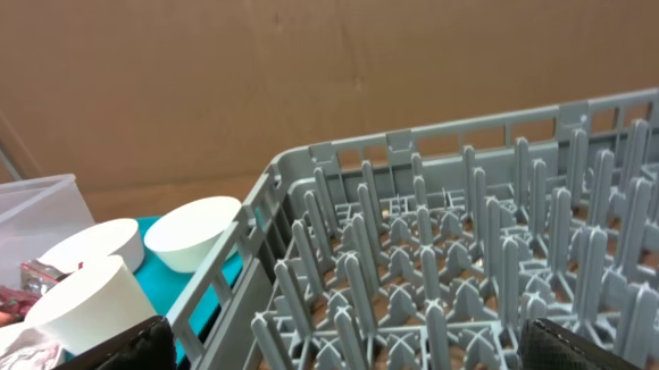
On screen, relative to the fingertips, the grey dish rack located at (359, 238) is higher.
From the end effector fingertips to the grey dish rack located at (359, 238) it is 21.4 cm.
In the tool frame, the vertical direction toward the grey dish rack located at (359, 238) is down.
